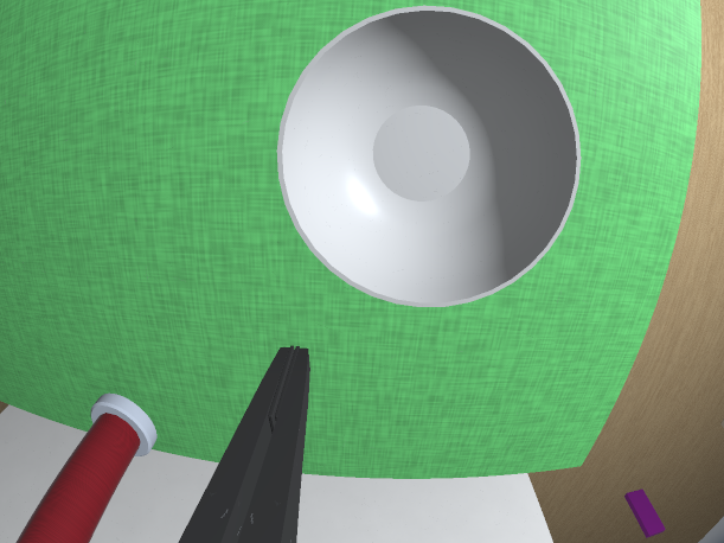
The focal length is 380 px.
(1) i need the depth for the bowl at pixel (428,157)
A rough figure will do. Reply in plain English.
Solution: The distance from the camera to the bowl at pixel (428,157) is 26 cm.
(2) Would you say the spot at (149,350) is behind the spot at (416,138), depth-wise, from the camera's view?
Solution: yes
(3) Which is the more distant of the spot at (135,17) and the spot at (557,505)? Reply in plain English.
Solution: Of the spot at (135,17) and the spot at (557,505), the more distant from the viewpoint is the spot at (557,505).
